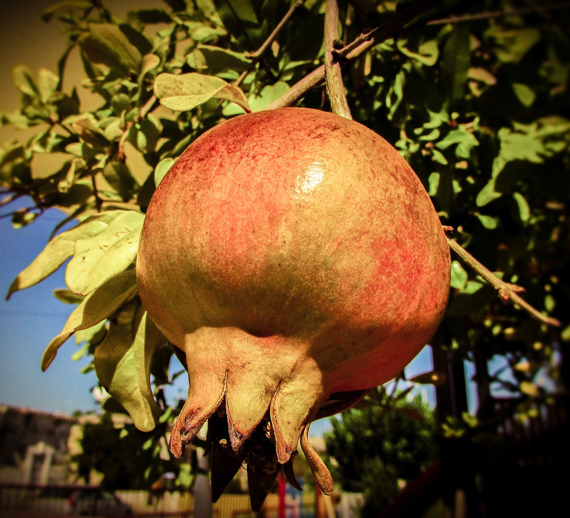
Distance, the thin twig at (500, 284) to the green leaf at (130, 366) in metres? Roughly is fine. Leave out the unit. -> 0.12
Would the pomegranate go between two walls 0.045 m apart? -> nope
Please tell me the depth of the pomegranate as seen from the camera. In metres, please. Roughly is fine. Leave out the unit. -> 0.17
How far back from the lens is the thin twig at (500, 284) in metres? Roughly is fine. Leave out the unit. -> 0.22
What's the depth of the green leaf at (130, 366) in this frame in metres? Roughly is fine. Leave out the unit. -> 0.21
